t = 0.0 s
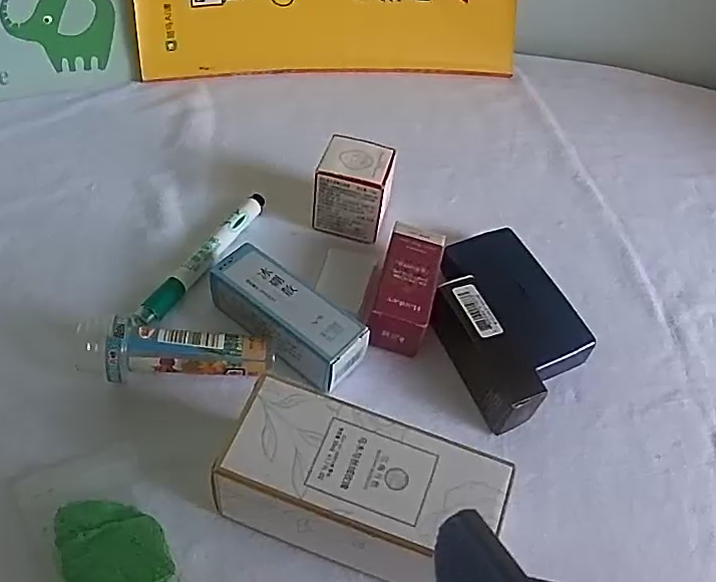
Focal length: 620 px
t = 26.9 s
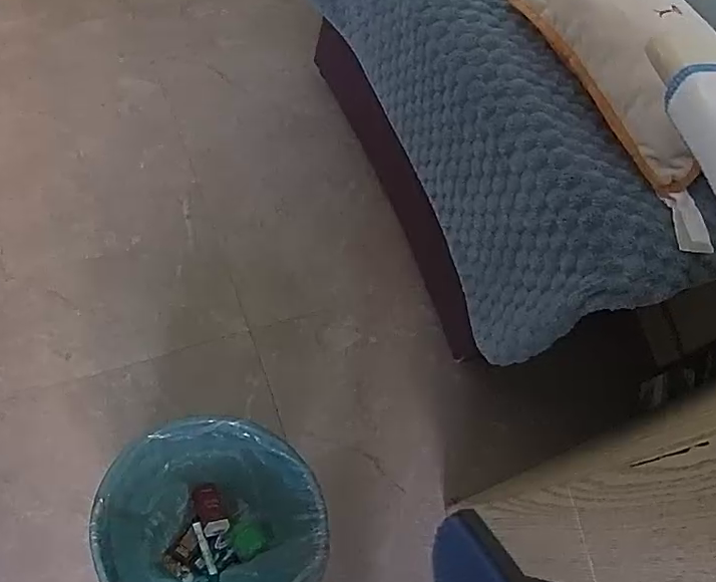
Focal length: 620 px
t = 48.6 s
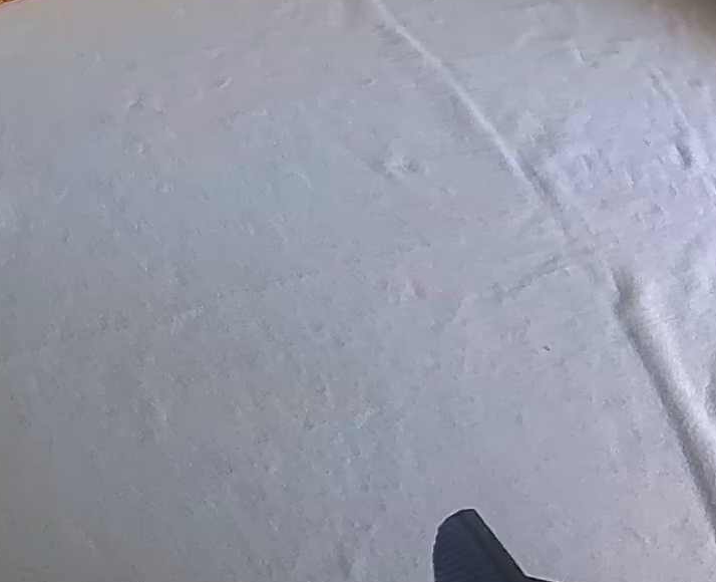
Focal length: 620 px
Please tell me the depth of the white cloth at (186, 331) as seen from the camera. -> 8.3 in.
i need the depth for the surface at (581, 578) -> 7.4 in.
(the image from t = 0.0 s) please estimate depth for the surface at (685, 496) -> 10.9 in.
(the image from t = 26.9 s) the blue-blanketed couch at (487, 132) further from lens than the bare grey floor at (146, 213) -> No.
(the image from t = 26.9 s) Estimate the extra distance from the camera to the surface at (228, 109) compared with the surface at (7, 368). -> 11.8 in.
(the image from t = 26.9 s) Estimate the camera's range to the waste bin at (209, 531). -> 29.8 in.
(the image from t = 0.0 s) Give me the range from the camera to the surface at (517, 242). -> 13.6 in.
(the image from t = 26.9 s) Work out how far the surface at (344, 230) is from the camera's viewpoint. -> 42.1 in.
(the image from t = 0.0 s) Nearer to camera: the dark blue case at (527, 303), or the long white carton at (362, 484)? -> The long white carton.
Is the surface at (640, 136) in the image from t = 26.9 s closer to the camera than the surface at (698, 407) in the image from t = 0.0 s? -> No.
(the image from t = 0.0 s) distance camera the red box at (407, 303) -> 11.7 in.
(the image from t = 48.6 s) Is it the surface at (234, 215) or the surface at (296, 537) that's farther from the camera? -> The surface at (234, 215).
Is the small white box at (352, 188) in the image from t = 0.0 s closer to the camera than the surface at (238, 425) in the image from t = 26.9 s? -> Yes.
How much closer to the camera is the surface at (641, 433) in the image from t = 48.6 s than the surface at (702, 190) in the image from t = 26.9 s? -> 16.4 in.
